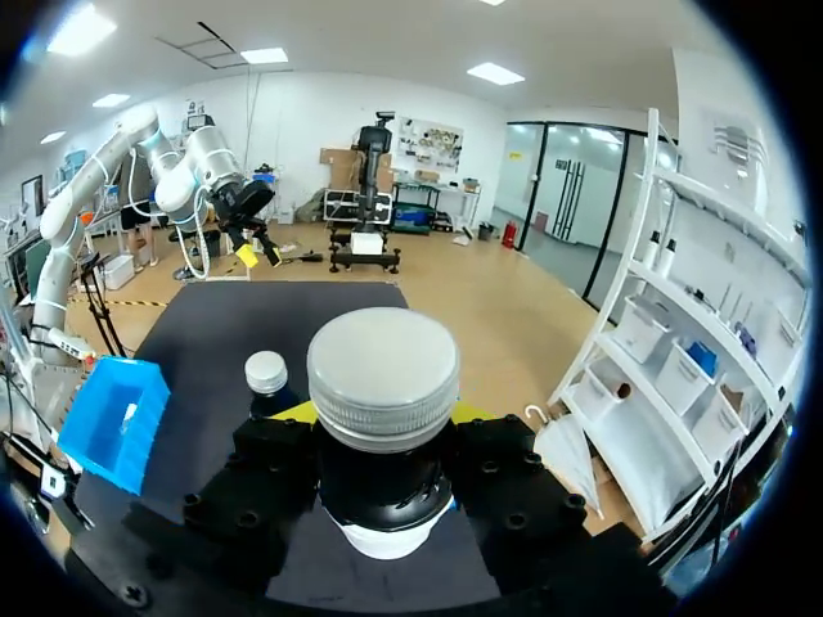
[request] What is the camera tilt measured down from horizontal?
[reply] 30°
